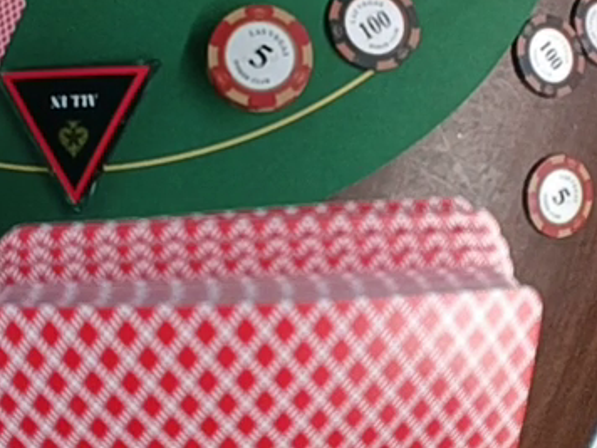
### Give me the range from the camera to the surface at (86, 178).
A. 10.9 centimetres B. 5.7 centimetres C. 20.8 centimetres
C. 20.8 centimetres

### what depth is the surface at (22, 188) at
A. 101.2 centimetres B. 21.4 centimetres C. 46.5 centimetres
B. 21.4 centimetres

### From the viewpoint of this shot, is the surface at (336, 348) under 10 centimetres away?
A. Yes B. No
A. Yes

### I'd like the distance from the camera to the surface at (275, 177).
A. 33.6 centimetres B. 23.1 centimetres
B. 23.1 centimetres

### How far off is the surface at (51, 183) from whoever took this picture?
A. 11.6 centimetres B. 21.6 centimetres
B. 21.6 centimetres

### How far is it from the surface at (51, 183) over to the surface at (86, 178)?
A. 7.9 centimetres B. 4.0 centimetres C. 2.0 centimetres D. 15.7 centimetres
C. 2.0 centimetres

